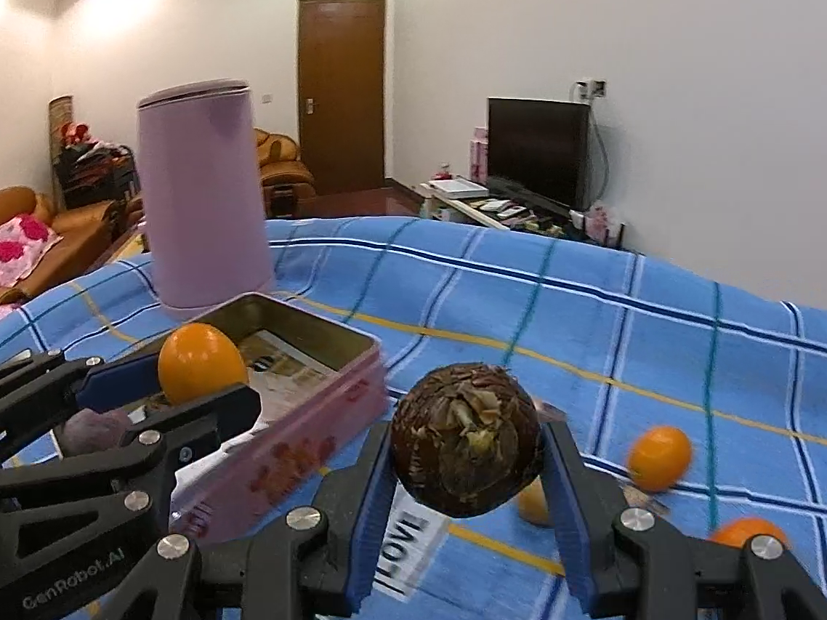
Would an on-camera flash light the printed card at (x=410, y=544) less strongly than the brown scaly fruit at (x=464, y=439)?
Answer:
Yes
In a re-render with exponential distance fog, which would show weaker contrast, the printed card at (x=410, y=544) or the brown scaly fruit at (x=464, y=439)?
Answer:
The printed card
